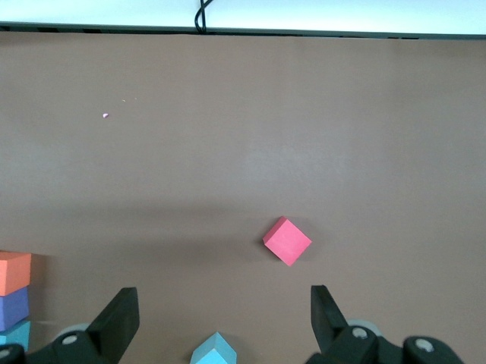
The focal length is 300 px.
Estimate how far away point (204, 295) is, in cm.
56.6
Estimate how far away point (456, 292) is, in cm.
56.7
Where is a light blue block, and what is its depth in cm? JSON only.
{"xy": [215, 350], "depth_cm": 51.3}
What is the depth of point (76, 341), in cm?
10.1
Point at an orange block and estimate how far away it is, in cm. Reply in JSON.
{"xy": [14, 263], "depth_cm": 52.3}
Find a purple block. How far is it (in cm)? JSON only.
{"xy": [14, 303], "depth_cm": 53.0}
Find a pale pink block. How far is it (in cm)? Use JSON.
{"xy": [285, 240], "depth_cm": 51.0}
